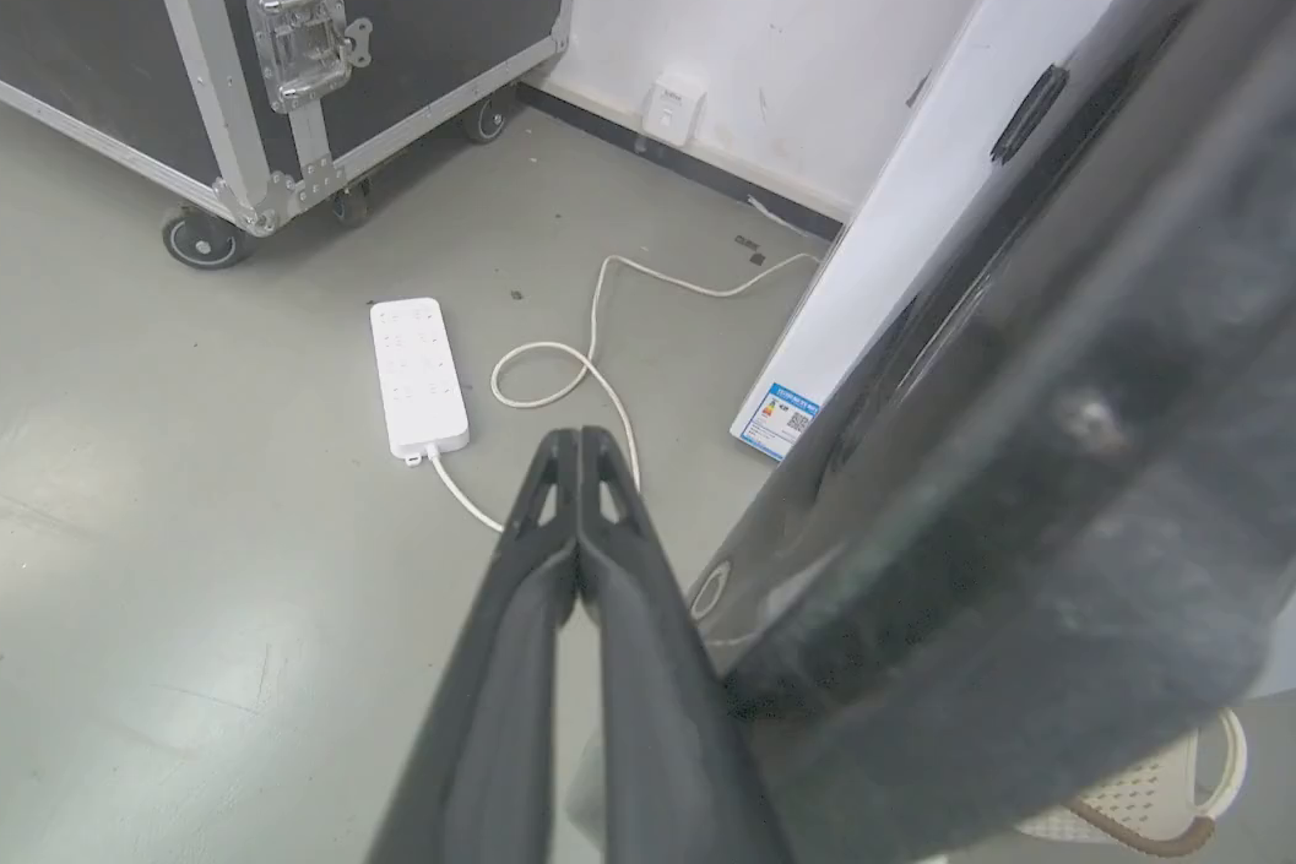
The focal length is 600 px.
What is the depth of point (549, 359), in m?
0.845
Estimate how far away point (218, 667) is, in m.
0.563
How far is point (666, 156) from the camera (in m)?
1.182
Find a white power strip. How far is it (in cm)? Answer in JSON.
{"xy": [423, 400], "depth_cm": 74.3}
